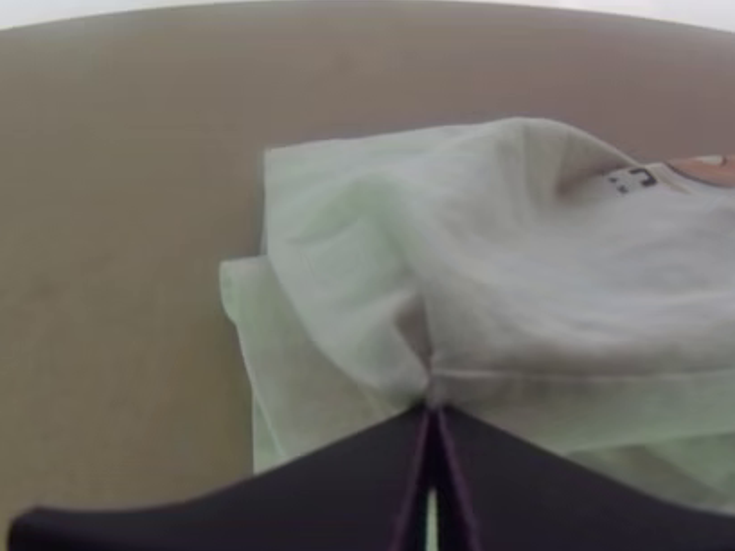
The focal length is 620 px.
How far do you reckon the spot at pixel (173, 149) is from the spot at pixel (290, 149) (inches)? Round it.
2 inches.
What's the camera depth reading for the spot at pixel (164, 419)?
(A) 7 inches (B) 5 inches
A
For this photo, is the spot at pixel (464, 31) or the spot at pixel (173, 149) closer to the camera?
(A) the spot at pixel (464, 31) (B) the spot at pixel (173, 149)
B
